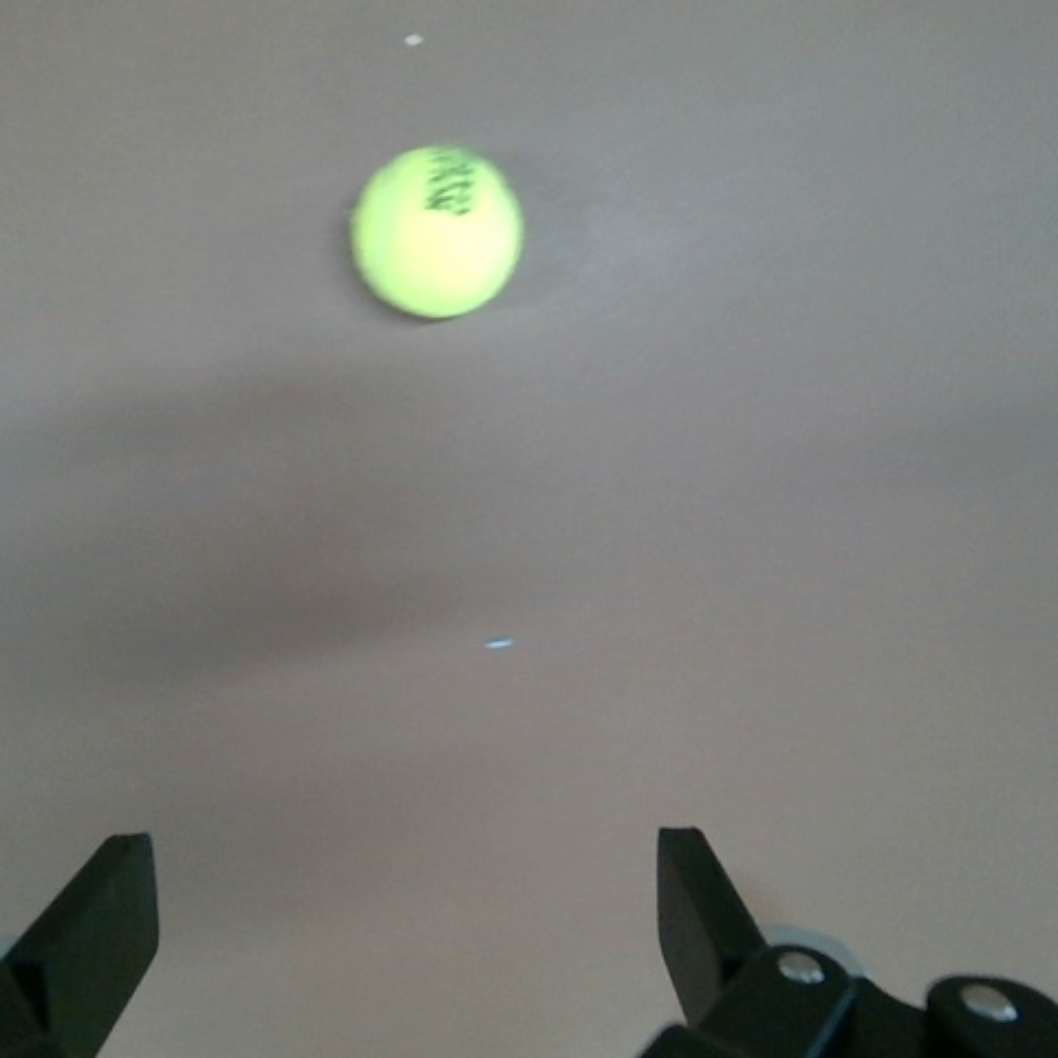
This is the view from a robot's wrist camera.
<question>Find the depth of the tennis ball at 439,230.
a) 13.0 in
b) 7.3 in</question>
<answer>a) 13.0 in</answer>
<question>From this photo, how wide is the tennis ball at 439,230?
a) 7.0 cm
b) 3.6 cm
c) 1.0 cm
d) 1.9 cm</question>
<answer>a) 7.0 cm</answer>
